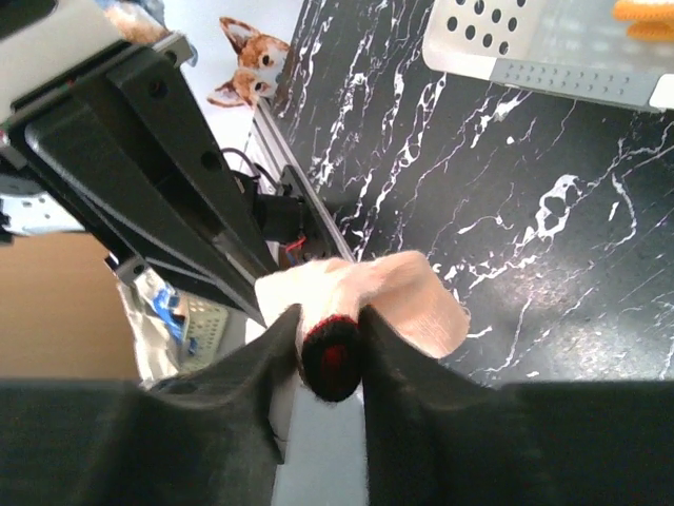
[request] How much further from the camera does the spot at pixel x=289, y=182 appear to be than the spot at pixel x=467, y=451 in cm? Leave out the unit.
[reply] 57.6
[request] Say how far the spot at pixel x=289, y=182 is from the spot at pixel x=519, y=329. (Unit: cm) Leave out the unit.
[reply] 40.9
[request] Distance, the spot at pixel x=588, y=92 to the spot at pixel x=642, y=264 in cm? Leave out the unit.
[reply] 10.8
